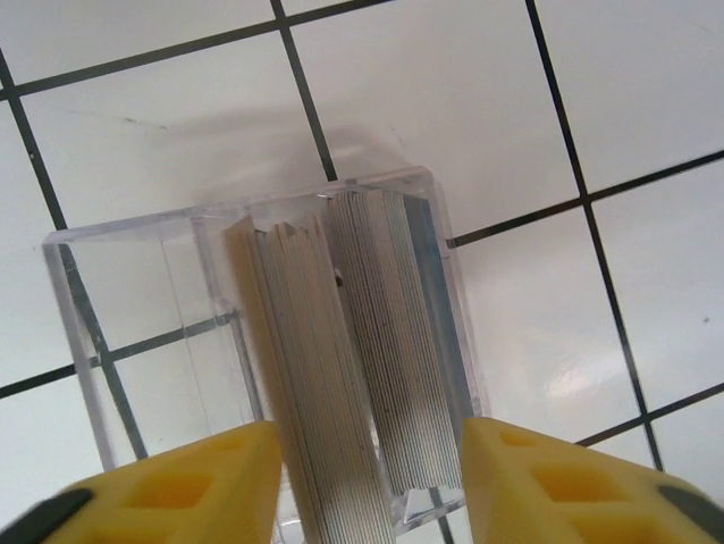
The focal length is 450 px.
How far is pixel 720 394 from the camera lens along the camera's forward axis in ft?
0.655

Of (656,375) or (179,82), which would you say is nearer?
(179,82)

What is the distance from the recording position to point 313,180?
173mm

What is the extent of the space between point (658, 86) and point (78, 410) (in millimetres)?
268

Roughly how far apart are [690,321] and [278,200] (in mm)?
186

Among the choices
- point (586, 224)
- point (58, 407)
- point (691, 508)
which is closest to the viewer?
point (691, 508)

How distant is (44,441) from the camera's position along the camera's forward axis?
16.1 centimetres

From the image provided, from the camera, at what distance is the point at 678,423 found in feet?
0.647

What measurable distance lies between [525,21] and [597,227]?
0.090m

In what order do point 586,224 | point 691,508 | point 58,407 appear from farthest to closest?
point 586,224
point 58,407
point 691,508

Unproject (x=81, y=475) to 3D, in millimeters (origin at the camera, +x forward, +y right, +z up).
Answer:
(164, -104, -75)

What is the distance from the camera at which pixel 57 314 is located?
161mm

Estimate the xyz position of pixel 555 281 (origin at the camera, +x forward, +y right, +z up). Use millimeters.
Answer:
(187, 81, -4)

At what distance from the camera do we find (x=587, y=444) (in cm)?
19.2

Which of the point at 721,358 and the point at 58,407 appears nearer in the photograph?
the point at 58,407

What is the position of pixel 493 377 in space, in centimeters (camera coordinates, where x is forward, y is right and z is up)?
(18.5, 5.4, -4.4)

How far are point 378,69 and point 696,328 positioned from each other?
0.583 feet

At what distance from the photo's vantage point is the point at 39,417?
161 mm

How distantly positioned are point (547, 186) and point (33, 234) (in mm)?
198

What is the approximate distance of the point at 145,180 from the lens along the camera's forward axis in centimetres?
16.4

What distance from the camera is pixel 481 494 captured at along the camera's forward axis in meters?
0.075

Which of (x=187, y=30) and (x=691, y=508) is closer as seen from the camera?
(x=691, y=508)

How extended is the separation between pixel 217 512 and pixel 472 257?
0.474 ft
